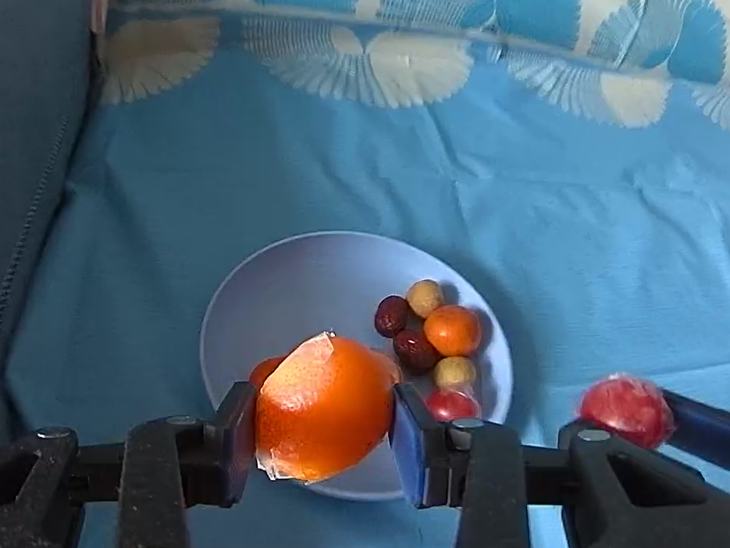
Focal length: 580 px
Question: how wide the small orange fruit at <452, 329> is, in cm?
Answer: 3.9 cm

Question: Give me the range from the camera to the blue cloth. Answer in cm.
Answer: 49.2 cm

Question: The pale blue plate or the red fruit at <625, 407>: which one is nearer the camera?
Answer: The red fruit

